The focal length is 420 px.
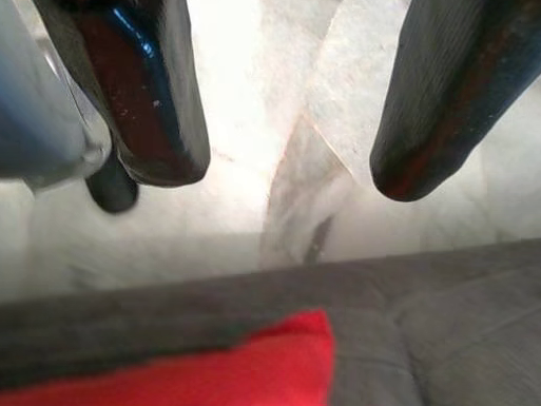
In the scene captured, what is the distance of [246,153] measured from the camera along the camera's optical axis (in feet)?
2.126

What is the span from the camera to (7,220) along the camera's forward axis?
0.561 metres

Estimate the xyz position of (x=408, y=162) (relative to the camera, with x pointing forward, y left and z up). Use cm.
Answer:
(8.4, -2.7, 0.8)

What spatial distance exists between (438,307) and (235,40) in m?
0.496

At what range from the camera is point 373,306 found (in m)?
0.306

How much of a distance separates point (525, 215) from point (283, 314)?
29.48 inches

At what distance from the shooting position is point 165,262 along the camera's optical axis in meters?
0.618

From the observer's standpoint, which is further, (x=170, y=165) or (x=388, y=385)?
(x=388, y=385)

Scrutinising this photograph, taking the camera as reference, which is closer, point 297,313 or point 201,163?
point 201,163

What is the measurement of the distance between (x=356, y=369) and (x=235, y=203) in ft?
1.342

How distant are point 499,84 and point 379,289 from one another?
28.2 centimetres

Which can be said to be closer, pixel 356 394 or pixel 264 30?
pixel 356 394

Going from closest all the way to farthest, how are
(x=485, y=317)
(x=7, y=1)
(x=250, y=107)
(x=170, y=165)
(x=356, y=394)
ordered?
(x=170, y=165)
(x=7, y=1)
(x=356, y=394)
(x=485, y=317)
(x=250, y=107)

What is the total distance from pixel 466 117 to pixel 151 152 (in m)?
0.053

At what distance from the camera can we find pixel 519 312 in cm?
31.1

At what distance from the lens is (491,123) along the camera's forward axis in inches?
2.73

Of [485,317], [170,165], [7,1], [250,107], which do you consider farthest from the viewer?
[250,107]

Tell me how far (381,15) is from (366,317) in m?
0.584

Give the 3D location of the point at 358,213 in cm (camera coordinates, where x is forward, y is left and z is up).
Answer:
(70.1, -14.4, -1.7)

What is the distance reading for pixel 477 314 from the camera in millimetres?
307

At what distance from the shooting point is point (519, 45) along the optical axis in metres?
0.057

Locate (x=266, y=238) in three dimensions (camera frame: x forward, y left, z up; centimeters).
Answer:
(66.0, 0.8, -5.6)

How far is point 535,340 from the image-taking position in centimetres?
29.7
